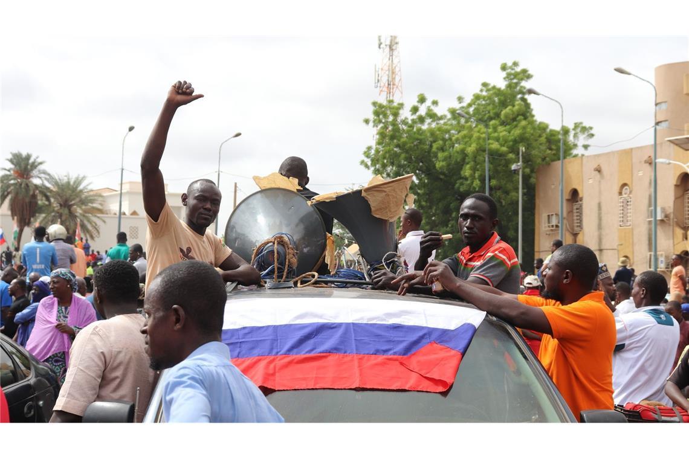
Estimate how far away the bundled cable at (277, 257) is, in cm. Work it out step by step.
Edge pixels: (280, 232), (280, 282)
Real span ≈ 30.2 cm
Apparent span = 282 − 232 = 50 px
Focal length ≈ 810 px
Distance = focal length × real span ÷ apparent span = 810 × 30.2 ÷ 50 = 489.2 cm
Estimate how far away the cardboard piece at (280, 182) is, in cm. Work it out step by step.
Edge pixels: (253, 180), (298, 182)
Real span ≈ 34.0 cm
Apparent span = √((298 − 253)² + (182 − 180)²) = 45 px
Distance = focal length × real span ÷ apparent span = 810 × 34.0 ÷ 45 = 612.0 cm
